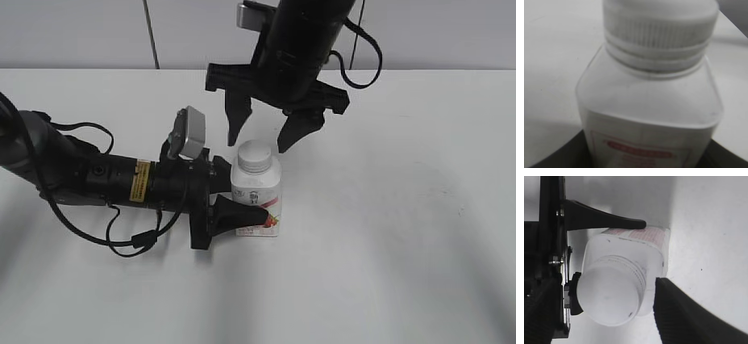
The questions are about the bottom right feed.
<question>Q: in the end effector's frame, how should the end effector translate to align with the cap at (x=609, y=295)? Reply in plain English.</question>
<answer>Move 0.2 centimetres right and 0.1 centimetres down.</answer>
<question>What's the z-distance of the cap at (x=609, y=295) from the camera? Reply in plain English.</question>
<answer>I'd estimate 12.3 centimetres.</answer>
